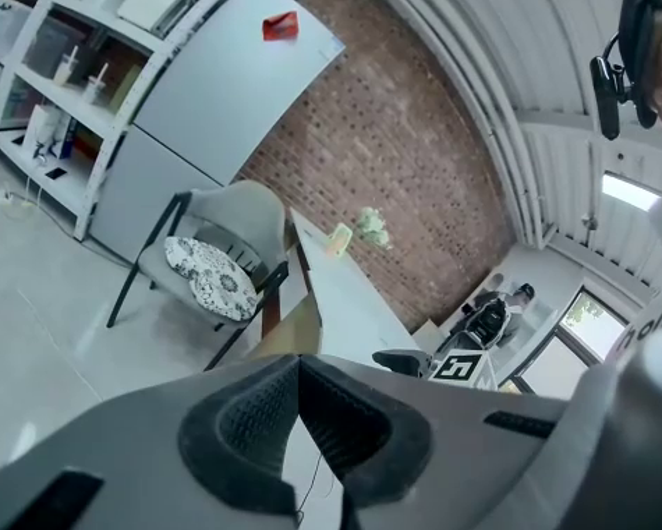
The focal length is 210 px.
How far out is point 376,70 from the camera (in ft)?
4.096

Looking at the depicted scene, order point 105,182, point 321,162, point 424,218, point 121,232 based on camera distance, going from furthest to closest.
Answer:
point 424,218, point 321,162, point 121,232, point 105,182

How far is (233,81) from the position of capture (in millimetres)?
617

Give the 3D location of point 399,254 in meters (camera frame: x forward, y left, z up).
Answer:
(2.165, -0.704, 0.103)

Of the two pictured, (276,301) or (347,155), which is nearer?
(276,301)

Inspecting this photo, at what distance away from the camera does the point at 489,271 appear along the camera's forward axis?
291.4 centimetres

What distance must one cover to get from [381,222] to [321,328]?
0.704 meters

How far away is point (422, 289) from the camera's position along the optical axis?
2.561 meters

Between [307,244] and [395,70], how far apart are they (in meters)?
1.633

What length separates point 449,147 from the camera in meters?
1.754

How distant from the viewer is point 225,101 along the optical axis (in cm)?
64.8

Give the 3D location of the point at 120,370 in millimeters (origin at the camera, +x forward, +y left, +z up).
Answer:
(524, 775, -427)

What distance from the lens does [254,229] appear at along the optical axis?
938mm

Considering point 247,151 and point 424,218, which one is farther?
point 424,218

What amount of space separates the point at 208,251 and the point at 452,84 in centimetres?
239.3

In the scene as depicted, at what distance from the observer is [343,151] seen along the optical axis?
149.5 centimetres

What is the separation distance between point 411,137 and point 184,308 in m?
2.101

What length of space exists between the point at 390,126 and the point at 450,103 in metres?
0.725

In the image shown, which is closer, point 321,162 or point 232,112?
point 232,112

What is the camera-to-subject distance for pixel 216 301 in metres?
0.562

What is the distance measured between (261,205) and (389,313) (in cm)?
79.3

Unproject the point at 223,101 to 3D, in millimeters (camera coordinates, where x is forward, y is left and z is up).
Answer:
(645, 417, 673)

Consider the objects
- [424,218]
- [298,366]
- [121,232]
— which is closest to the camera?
[298,366]
